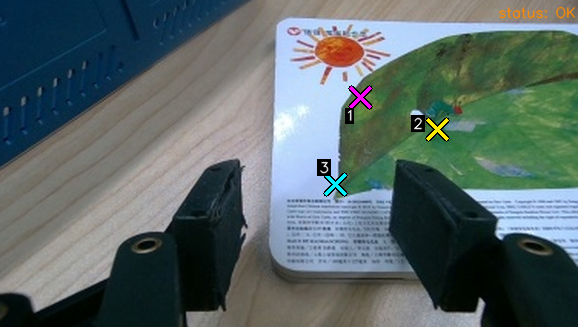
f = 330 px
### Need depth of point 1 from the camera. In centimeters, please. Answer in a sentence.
Point 1 has a depth from the camera of 14.7 centimeters.

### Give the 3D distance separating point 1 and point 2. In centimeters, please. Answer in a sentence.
A straight line from point 1 to point 2 would be 3.4 centimeters long.

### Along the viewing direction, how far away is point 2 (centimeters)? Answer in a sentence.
The distance from the camera to point 2 is 13.4 centimeters.

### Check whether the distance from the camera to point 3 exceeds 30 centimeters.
no

